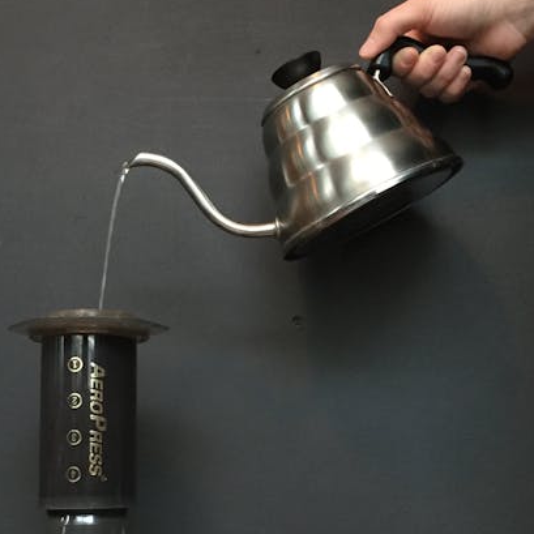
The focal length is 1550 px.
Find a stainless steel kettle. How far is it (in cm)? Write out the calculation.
Pixel: (340, 152)
Endpoints: (201, 209), (509, 78)
Span in pixels = sqrt((509 - 201)**2 + (209 - 78)**2) = 335 px
Physical span ~ 22.9 cm
Distance = focal length * physical span / span in pixels = 1550 * 22.9 / 335 = 106.0 cm
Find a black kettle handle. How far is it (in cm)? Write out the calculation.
Pixel: (474, 63)
Endpoints: (377, 55), (511, 71)
Span in pixels = sqrt((511 - 377)**2 + (71 - 55)**2) = 135 px
Physical span ~ 9.9 cm
Distance = focal length * physical span / span in pixels = 1550 * 9.9 / 135 = 113.7 cm
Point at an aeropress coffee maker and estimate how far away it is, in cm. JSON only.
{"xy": [85, 504], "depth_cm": 101.4}
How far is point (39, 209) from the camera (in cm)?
118.3
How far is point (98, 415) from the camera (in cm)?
102.6
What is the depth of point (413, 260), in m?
1.18
